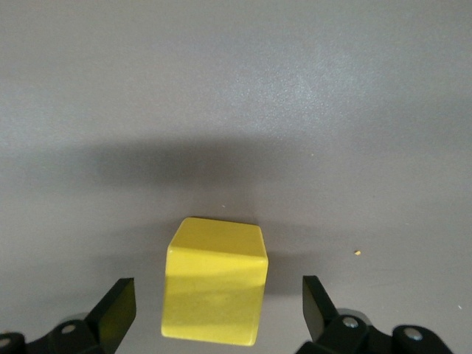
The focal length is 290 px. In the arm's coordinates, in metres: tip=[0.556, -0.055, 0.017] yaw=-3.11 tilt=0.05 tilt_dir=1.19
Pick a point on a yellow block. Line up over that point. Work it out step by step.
Yellow block: at (217, 263)
Going straight down, the gripper lands at: (219, 282)
Offset right in the image ≈ 0.001 m
Offset up in the image ≈ 0.023 m
Image right, in the arm's axes = (cos(yaw), sin(yaw)) = (cos(-3.11), sin(-3.11)) = (-1.000, -0.032)
Image up, in the arm's axes = (-sin(yaw), cos(yaw)) = (0.032, -1.000)
Move = offset right * image right + offset up * image up = 0.001 * (-1.000, -0.032) + 0.023 * (0.032, -1.000) = (0.000, -0.023) m
New position = tip + move = (0.556, -0.055) + (0.000, -0.023) = (0.556, -0.078) m
Distance to move = sqrt(0.000^2 + (-0.023)^2) = 0.023 m
Lined up before the move (within 0.02 m)? 0.023 >= 0.02, so no
